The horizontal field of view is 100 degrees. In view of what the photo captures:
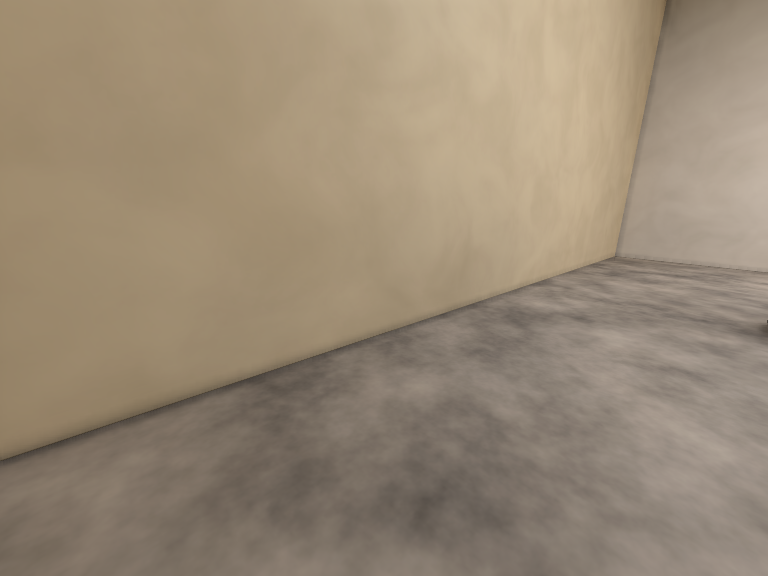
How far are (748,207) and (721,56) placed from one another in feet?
4.42

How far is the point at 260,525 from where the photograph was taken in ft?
1.57

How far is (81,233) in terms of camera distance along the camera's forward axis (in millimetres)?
593

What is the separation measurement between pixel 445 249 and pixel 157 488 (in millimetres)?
1172

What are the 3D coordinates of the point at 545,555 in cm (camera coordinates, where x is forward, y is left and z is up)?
(44.8, -22.5, -37.2)

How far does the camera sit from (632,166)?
336.8cm

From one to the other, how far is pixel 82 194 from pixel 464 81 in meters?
1.26

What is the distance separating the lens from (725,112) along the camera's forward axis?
2.86 meters

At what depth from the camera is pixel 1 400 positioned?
22.23 inches

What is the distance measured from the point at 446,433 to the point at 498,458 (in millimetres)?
111

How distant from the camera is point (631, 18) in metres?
2.44

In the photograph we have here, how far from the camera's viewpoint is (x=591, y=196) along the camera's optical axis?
261.9cm

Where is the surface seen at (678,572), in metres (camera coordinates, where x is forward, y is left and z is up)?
(0.432, -0.394, -0.381)

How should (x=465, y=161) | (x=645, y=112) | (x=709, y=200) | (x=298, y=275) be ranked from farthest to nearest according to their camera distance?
1. (x=645, y=112)
2. (x=709, y=200)
3. (x=465, y=161)
4. (x=298, y=275)

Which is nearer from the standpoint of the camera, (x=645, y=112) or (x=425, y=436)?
(x=425, y=436)

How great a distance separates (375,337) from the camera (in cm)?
118.0

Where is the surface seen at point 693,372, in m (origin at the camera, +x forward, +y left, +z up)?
(0.985, -0.946, -0.258)

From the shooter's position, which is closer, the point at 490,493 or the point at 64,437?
the point at 490,493

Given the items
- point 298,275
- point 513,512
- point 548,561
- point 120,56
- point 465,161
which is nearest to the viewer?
point 548,561

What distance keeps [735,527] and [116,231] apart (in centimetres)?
117.1

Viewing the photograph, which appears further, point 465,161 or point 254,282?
point 465,161

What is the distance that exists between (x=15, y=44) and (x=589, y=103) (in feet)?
8.99

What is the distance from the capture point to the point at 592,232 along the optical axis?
283.7 cm
